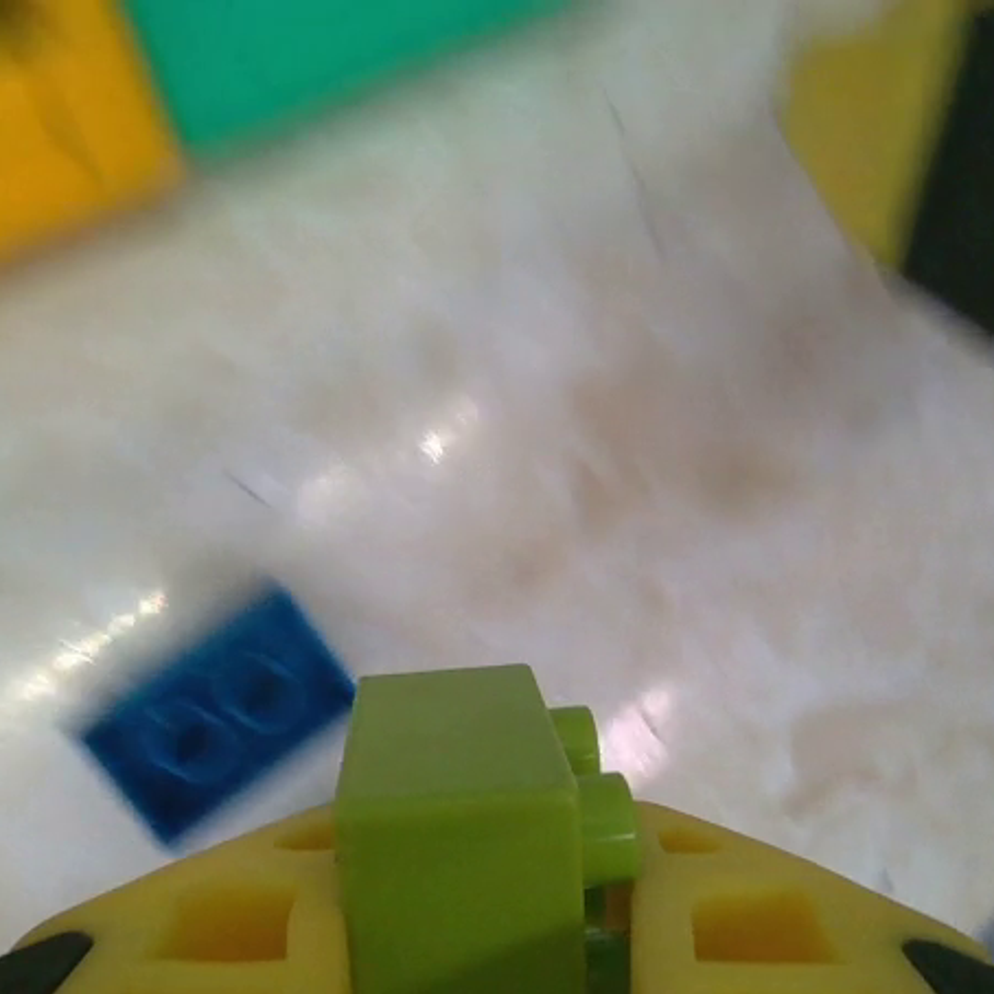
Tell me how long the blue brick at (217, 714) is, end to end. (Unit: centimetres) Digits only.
4.6
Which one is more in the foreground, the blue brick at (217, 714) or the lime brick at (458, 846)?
lime brick
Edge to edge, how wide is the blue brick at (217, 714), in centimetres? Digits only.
2.9
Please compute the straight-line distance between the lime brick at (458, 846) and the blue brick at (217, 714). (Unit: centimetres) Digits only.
12.0
